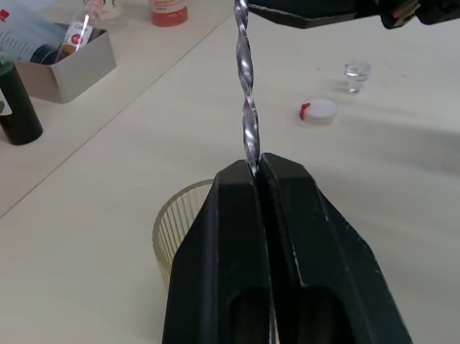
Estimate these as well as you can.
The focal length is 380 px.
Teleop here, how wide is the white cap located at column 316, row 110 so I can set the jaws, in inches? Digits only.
1.5

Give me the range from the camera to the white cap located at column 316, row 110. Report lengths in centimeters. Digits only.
39.5

